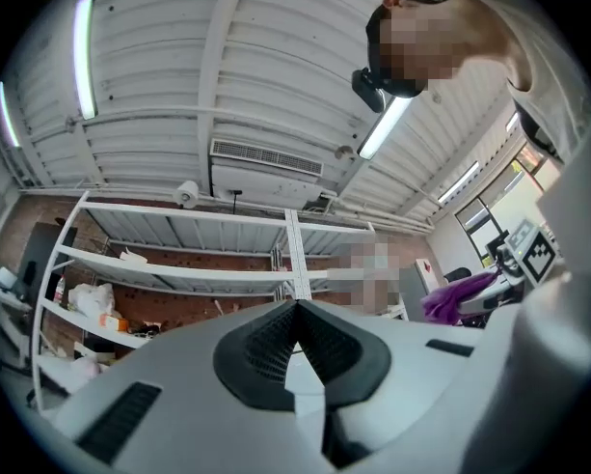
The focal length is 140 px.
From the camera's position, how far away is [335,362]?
0.063m

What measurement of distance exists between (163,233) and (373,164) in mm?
2779

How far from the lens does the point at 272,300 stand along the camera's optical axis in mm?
1414

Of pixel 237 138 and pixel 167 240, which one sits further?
pixel 237 138

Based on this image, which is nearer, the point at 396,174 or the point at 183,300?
the point at 183,300

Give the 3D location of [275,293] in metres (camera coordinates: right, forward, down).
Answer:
(-0.200, 1.389, 0.567)

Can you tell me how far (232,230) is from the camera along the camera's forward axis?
3.799 ft

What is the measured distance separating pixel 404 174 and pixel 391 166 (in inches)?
16.61

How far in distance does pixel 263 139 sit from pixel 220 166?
0.583m

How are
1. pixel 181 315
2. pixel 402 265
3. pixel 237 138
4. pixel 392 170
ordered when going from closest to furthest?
pixel 181 315
pixel 237 138
pixel 392 170
pixel 402 265

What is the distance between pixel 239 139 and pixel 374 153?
152.8 cm

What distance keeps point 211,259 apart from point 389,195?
3.237m

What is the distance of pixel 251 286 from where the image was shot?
1146 millimetres

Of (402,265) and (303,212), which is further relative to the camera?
(402,265)

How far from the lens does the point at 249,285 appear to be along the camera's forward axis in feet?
3.613

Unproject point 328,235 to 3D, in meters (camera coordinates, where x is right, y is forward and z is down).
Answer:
(0.328, 1.432, -0.019)

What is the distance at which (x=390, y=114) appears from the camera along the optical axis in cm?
98.0

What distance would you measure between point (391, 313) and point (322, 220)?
164.9cm

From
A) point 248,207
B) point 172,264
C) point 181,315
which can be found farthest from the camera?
point 248,207

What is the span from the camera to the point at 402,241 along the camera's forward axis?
3.045 m

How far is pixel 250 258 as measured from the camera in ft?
5.165

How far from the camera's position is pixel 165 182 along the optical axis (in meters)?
1.580

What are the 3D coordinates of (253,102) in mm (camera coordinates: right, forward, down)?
(-424, 1092, -1334)
